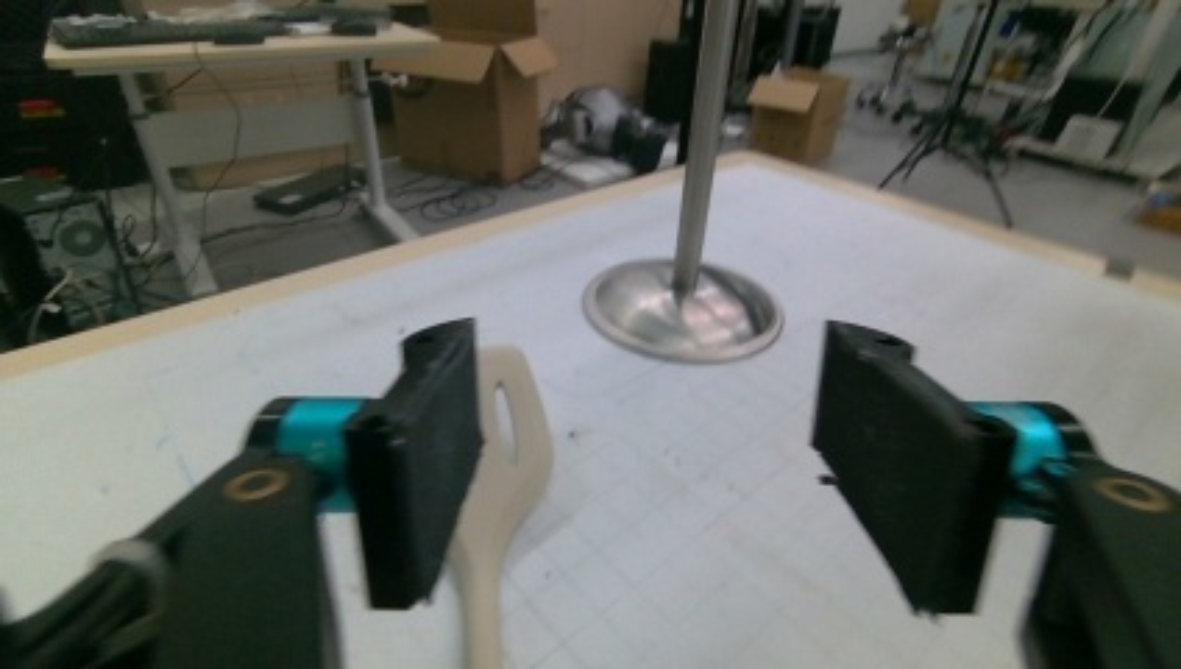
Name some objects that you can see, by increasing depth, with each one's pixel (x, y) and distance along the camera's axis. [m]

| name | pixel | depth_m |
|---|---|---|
| white desk | [683, 519] | 0.289 |
| beige slotted spatula | [513, 472] | 0.308 |
| metal ladle | [683, 308] | 0.442 |
| black keyboard | [73, 34] | 1.295 |
| white desk | [168, 140] | 1.639 |
| cardboard box | [469, 110] | 2.287 |
| cardboard box | [798, 115] | 2.644 |
| black computer tower | [669, 73] | 3.173 |

